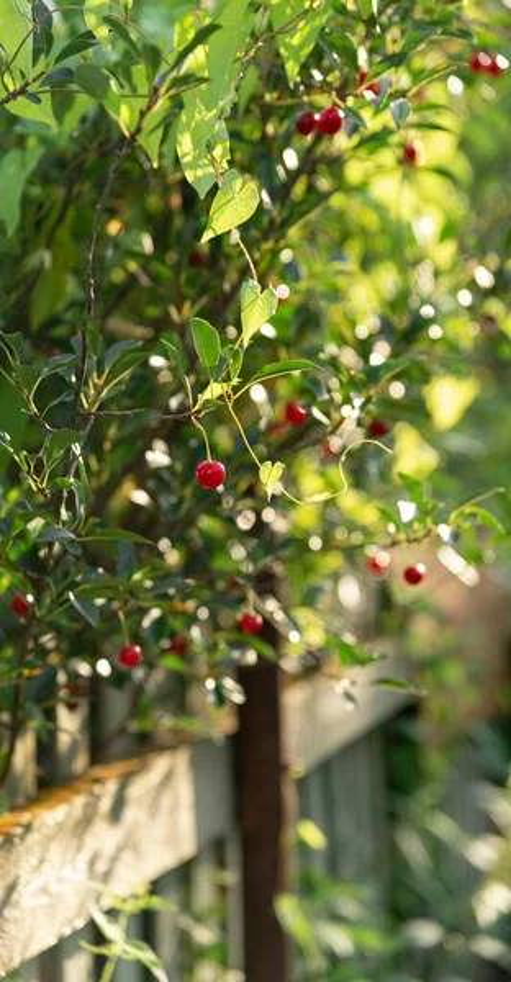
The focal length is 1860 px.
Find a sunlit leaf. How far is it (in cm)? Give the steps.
Position in the image: (231, 205)
Edges: (207, 241), (249, 177)
Apparent size = √((249 − 207)² + (241 − 177)²) = 77 px
True size ≈ 4.5 cm
Distance from the camera = focal length × true size / apparent size = 1860 × 4.5 / 77 = 108.7 cm
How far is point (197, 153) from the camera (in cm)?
110.3
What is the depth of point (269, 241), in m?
1.37
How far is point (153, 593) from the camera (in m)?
1.27
